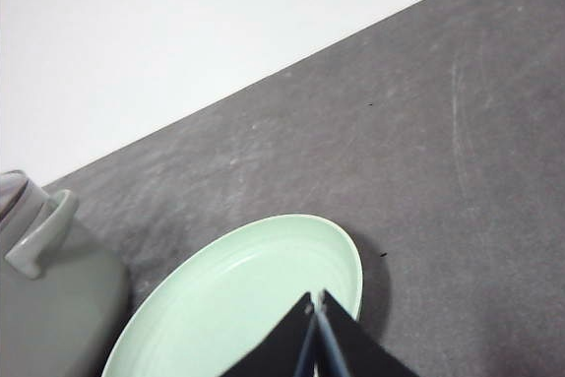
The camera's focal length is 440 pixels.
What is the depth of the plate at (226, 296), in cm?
31.7
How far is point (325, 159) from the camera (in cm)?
45.4
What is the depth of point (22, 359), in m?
0.290
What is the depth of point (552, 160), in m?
0.301
